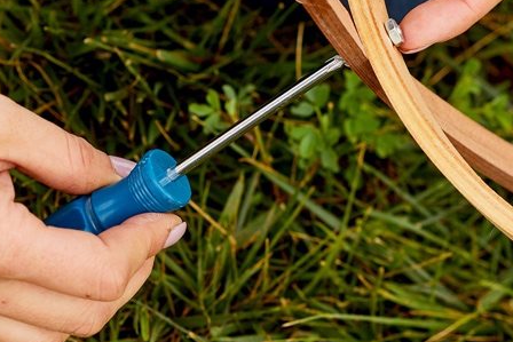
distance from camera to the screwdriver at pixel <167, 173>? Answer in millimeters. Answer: Its depth is about 515mm.
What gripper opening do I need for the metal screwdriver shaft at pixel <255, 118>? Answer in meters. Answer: Probably around 0.004m.
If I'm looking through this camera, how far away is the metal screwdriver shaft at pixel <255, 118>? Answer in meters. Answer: The metal screwdriver shaft at pixel <255, 118> sits about 0.524m away.
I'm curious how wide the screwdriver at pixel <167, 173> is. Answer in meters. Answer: Maybe 0.023m.
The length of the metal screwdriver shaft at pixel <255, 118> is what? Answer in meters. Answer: About 0.081m.
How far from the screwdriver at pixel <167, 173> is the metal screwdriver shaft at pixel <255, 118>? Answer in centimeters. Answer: 3.8cm
